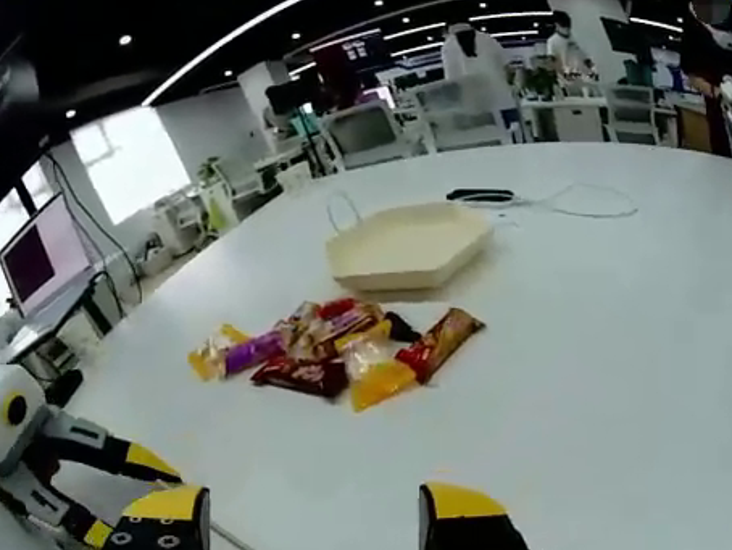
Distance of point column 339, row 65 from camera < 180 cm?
No
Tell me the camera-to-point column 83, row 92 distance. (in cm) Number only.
266.1
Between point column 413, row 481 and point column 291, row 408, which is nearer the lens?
point column 413, row 481
